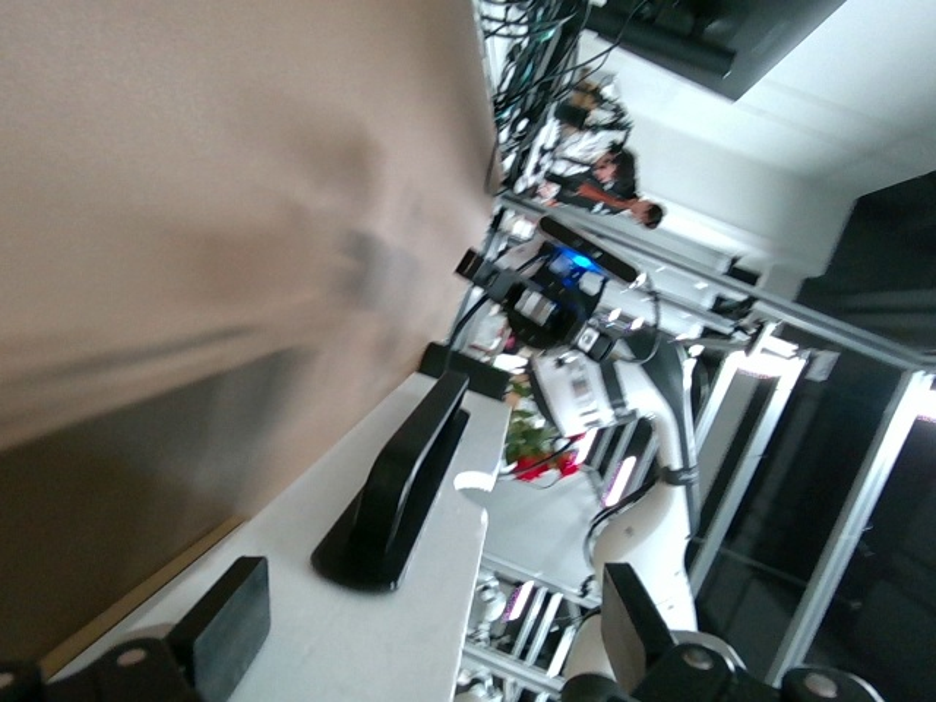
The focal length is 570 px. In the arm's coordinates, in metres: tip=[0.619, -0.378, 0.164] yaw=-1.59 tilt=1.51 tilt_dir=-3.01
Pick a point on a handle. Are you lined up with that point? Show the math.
Handle: pixel (398, 480)
Going straight down, the gripper lands: left of the picture
Error right in the picture ≈ 0.013 m
Error up in the picture ≈ -0.042 m
Picture right, in the arm's axes = (cos(yaw), sin(yaw)) = (cos(-1.59), sin(-1.59)) = (-0.019, -1.000)
Picture up, in the arm's axes = (-sin(yaw), cos(yaw)) = (1.000, -0.019)
Move = error right * picture right + error up * picture up = 0.013 * (-0.019, -1.000) + (-0.042) * (1.000, -0.019) = (-0.042, -0.012) m
Goal = tip + move = (0.619, -0.378) + (-0.042, -0.012) = (0.577, -0.390) m
Distance to move = sqrt((-0.042)^2 + (-0.012)^2) = 0.044 m
Lined up (within 0.02 m)? 0.044 >= 0.02, so no
